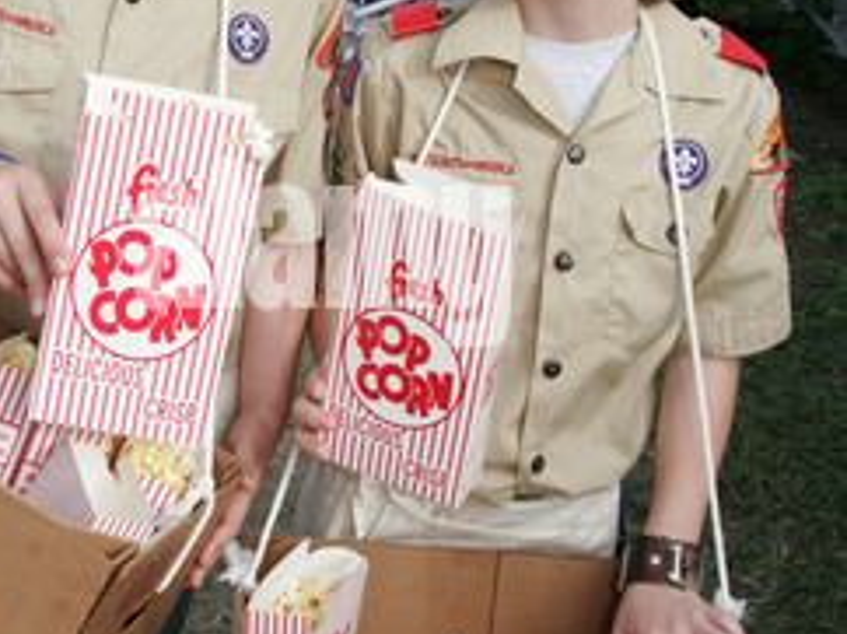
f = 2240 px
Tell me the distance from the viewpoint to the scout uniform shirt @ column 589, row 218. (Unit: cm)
183
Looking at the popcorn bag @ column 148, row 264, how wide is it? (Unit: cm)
12
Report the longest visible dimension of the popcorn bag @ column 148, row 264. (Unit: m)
0.24
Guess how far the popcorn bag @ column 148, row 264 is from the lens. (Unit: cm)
157
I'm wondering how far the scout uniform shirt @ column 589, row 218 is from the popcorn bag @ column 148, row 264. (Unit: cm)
43
